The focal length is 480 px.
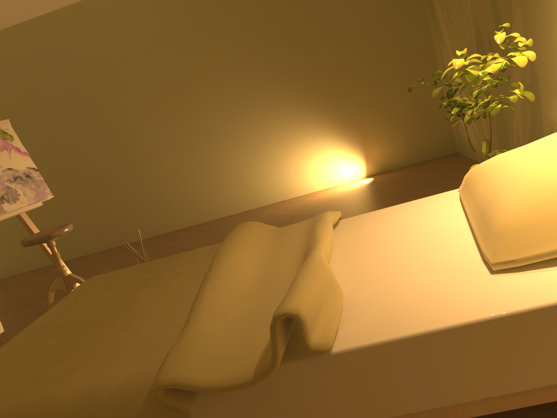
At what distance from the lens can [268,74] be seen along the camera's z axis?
15.2 feet

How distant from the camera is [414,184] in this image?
3875 mm

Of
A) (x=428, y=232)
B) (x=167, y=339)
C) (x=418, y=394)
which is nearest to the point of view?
(x=418, y=394)

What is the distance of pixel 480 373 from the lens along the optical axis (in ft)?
3.22

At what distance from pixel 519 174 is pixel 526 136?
5.95ft

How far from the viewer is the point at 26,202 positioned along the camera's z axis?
376 centimetres

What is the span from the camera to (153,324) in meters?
1.35

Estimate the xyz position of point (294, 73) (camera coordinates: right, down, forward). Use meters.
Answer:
(0.15, -1.29, 4.60)

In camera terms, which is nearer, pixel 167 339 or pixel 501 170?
pixel 167 339

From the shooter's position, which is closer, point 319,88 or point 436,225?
point 436,225

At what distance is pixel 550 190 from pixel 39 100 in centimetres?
494

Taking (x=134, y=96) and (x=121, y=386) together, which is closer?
(x=121, y=386)

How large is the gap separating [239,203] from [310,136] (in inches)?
39.0

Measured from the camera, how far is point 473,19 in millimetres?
3202

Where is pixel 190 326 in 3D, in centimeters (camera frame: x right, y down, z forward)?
(-20, 27, 111)

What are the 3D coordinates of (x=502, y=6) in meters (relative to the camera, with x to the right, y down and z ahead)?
(1.25, -1.13, 2.69)

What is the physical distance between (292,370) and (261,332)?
5.0 inches

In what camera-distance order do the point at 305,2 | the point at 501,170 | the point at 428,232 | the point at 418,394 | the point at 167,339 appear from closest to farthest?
the point at 418,394 < the point at 167,339 < the point at 501,170 < the point at 428,232 < the point at 305,2

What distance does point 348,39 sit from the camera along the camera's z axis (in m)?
4.48

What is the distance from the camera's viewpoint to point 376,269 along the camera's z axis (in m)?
1.36

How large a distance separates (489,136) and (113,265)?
10.8ft

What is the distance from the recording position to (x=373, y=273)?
1341mm

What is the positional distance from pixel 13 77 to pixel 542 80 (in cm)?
471
